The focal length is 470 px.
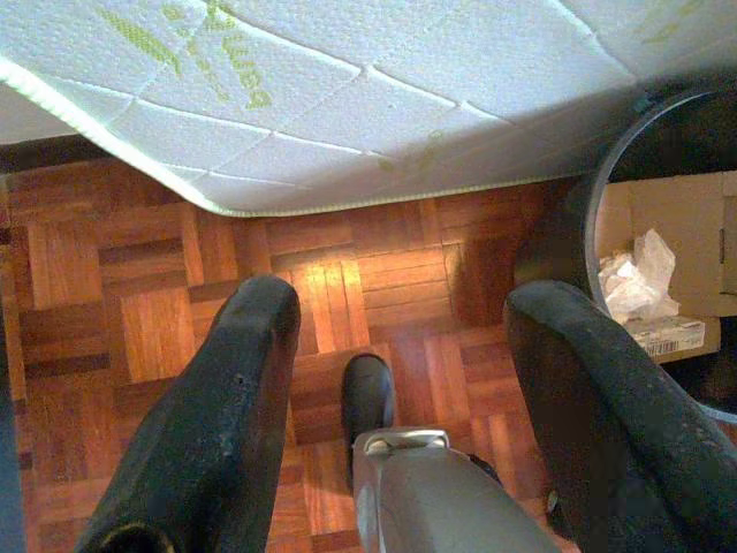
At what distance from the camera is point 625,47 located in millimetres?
315

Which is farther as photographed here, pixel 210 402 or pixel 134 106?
pixel 134 106

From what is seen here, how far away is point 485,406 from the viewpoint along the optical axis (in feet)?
2.197

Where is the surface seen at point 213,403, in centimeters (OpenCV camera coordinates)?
(-2.1, 1.6, 6.0)

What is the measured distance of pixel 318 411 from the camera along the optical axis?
2.177ft

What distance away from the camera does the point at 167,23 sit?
22.0cm

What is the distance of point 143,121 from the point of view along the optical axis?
0.304m

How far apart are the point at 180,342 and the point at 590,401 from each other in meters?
0.673

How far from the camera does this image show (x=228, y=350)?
6.9 centimetres

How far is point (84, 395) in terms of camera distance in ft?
2.151

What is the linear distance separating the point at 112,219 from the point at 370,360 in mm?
421

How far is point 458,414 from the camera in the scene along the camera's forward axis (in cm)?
66.8

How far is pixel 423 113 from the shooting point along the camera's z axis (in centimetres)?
35.9

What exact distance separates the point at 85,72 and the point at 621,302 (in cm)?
49.6

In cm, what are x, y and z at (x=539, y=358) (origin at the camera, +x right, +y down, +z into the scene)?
(3.1, 1.5, 8.7)

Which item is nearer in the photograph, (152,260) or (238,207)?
(238,207)

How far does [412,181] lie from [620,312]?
0.905 feet

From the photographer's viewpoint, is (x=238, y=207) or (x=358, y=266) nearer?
(x=238, y=207)

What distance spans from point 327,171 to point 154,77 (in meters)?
0.228

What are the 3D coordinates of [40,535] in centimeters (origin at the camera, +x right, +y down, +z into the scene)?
(-45.8, 35.5, 64.0)

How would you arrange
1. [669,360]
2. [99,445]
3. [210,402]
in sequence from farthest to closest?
[99,445], [669,360], [210,402]

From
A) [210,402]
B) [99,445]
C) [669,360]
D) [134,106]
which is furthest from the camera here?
[99,445]
